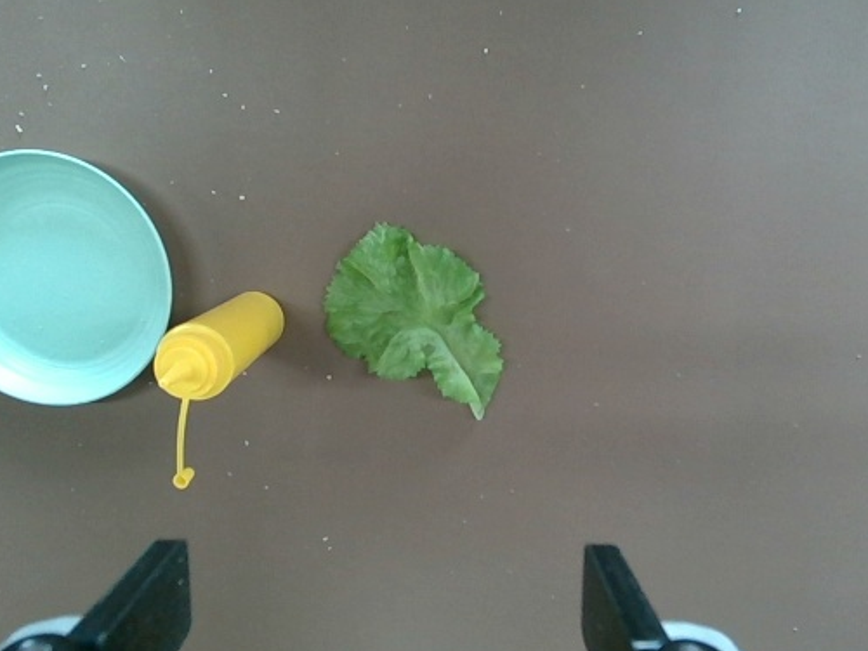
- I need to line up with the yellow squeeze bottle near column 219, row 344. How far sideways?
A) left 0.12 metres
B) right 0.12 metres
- A
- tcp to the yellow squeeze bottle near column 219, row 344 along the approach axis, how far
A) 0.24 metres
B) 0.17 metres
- A
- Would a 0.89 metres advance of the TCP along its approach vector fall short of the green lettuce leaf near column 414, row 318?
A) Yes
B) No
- B
